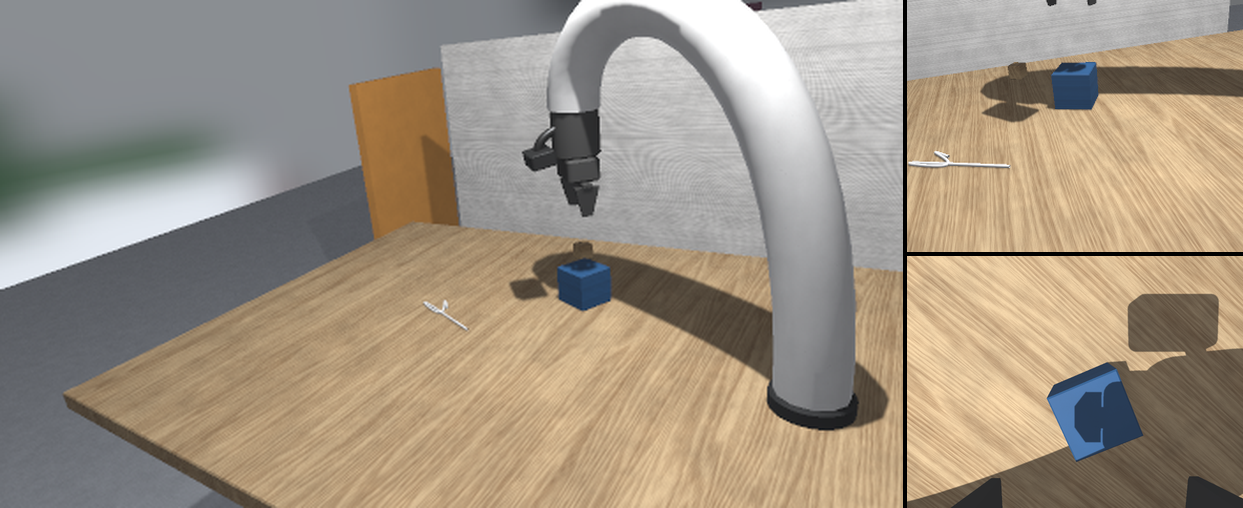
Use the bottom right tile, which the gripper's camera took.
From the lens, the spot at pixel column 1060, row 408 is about 0.187 m away.
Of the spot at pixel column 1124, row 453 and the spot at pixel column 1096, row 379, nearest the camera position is the spot at pixel column 1096, row 379.
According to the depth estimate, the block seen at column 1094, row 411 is 0.188 m from the camera.
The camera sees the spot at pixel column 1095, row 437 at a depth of 0.191 m.
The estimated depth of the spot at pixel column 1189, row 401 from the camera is 0.249 m.
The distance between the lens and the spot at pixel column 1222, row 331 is 0.236 m.
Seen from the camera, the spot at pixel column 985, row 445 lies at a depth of 0.260 m.
